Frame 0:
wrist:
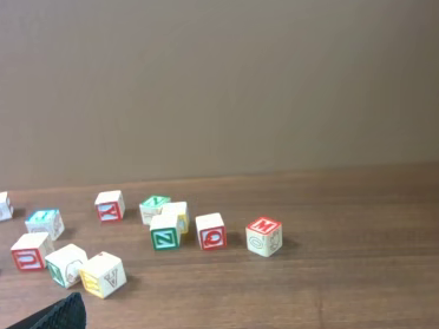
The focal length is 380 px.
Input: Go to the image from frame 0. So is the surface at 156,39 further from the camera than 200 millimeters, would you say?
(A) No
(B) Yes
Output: B
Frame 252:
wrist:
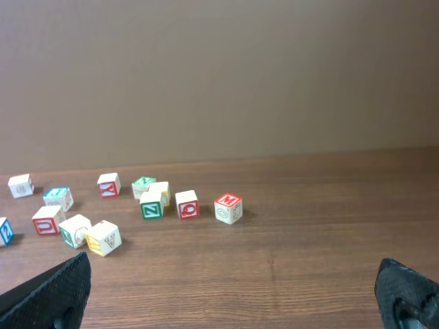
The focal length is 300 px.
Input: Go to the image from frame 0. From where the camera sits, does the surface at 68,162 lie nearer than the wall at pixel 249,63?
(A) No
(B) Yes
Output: A
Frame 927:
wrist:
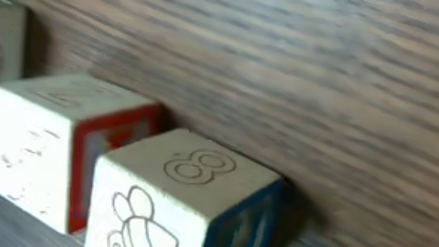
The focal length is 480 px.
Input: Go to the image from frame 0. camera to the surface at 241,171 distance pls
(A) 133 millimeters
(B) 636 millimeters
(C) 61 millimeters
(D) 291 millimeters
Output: B
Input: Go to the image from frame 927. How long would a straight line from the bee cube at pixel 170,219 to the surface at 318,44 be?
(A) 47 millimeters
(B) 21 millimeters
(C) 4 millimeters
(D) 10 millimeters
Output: A
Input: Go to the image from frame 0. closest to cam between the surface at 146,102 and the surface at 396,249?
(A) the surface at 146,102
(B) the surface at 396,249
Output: B
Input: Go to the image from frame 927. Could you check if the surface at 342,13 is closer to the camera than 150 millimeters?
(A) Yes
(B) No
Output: A
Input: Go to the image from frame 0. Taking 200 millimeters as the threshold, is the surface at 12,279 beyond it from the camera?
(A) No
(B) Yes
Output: B
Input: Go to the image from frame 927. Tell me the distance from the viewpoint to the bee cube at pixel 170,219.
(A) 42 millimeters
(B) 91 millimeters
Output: B
